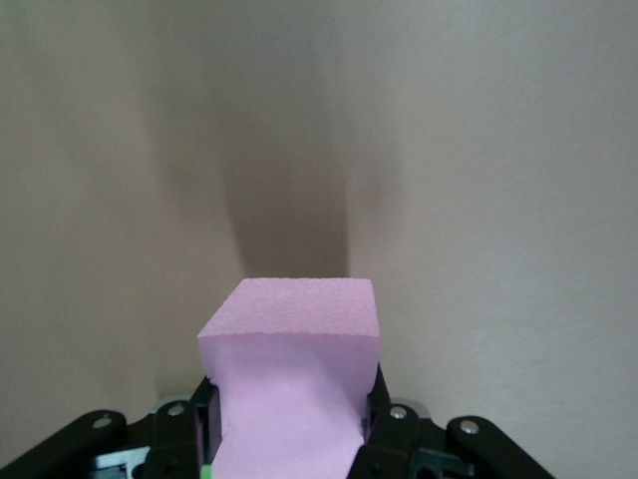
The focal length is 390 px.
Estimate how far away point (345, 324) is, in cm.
12.9
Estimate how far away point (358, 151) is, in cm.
21.9
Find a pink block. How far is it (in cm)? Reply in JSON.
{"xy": [289, 348], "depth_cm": 12.4}
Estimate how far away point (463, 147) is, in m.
0.208
